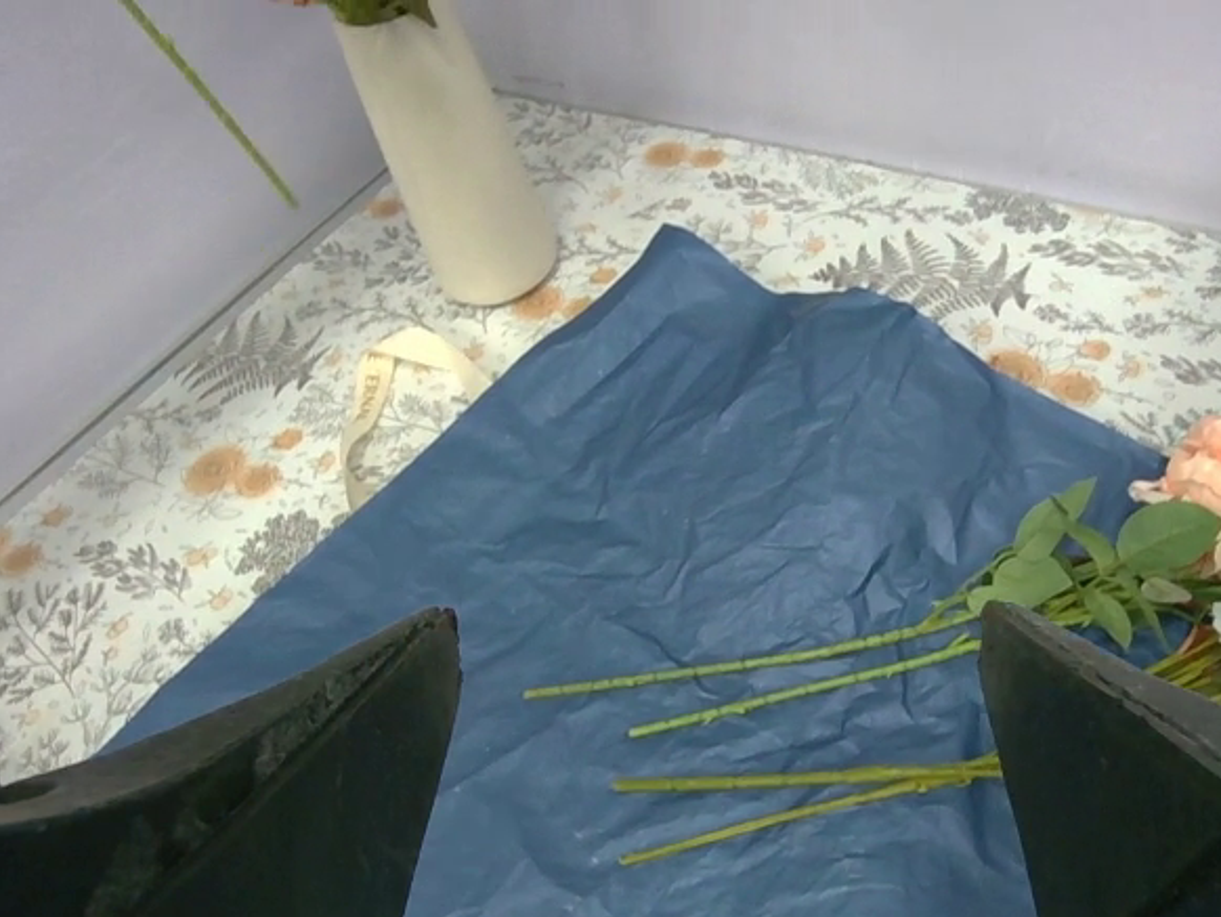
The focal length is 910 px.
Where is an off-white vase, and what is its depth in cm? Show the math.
Location: (468, 194)
Edges: (392, 176), (505, 125)
Size in pixels = sqrt((505 - 392)^2 + (176 - 125)^2) = 124 px
Physical size ≈ 8.4 cm
Distance = focal length * physical size / size in pixels = 910 * 8.4 / 124 = 61.6 cm
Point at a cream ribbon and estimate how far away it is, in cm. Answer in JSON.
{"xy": [420, 347], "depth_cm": 68.1}
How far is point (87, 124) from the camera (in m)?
0.699
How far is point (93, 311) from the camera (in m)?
0.751
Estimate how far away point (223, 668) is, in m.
0.520
